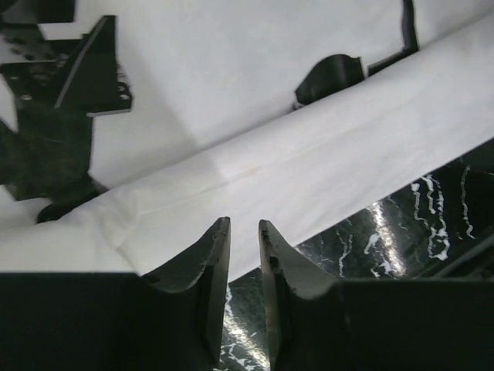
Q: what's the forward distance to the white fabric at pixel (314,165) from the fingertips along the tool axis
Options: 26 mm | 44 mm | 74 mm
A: 74 mm
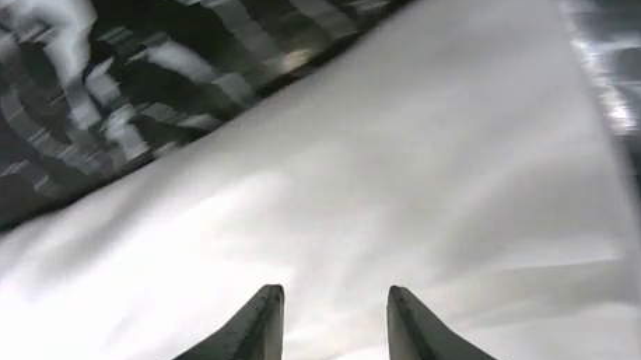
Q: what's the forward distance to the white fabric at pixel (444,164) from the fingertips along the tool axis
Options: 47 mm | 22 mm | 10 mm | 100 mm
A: 47 mm
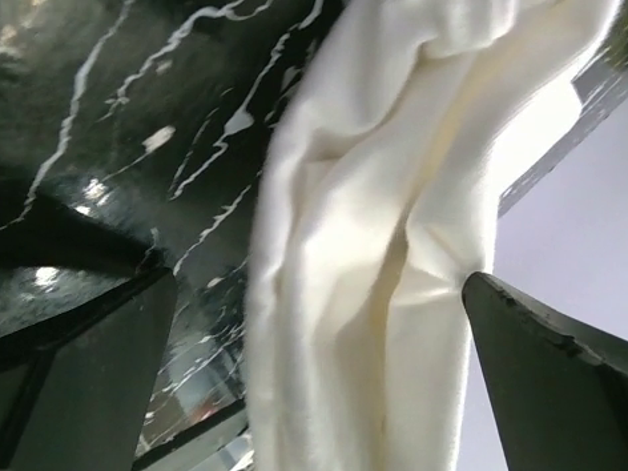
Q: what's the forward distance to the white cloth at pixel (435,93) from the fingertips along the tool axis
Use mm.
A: 14 mm
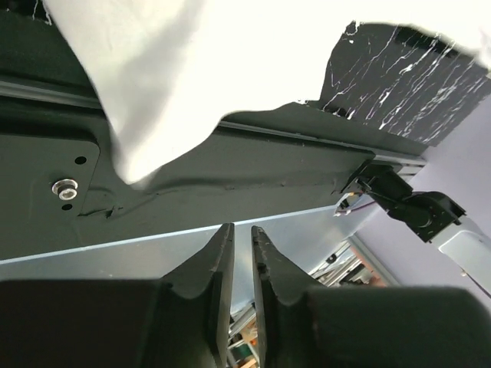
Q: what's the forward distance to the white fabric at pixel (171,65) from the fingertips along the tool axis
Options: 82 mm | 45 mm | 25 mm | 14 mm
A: 82 mm
